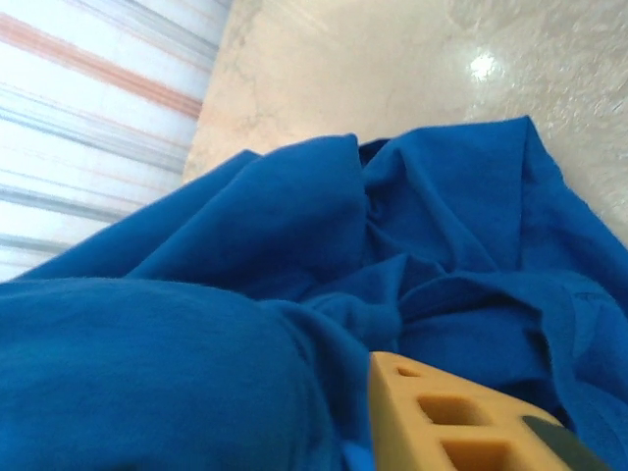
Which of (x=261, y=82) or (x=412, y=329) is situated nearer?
(x=412, y=329)

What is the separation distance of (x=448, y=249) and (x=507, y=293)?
44 millimetres

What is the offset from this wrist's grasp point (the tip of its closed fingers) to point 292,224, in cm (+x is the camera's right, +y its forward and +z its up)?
(-1.0, 9.4, 3.8)

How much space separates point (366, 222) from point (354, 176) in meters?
0.03

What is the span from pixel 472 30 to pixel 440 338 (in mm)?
217

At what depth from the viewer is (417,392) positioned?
72 mm

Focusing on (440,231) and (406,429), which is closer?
(406,429)

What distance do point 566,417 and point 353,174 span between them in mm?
141

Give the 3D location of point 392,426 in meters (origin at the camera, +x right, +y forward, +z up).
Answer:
(0.013, 0.062, -0.031)

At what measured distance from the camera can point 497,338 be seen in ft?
0.54

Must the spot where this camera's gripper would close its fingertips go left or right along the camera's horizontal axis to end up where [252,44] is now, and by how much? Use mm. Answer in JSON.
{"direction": "left", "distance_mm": 84}

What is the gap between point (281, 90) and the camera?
17.89 inches

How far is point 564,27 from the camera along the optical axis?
0.725 ft

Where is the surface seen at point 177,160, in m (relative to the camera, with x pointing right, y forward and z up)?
(-0.246, 0.704, 0.133)

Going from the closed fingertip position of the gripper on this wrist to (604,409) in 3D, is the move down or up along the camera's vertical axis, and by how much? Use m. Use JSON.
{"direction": "down", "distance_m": 0.032}

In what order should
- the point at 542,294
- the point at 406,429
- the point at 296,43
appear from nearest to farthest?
the point at 406,429, the point at 542,294, the point at 296,43

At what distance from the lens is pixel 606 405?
0.475ft

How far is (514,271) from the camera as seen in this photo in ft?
0.63

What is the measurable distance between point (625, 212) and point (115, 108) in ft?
2.23

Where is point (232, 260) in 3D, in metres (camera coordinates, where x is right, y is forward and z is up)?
(-0.036, 0.174, -0.012)

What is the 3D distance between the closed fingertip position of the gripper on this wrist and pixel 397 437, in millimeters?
37

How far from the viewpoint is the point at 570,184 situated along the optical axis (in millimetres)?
203

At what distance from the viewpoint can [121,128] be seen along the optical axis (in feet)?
2.10

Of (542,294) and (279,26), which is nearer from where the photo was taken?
(542,294)

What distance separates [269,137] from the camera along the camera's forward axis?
1.491 feet

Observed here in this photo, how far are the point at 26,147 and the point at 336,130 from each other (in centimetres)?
49.7

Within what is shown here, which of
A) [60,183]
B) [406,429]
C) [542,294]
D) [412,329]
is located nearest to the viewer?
[406,429]
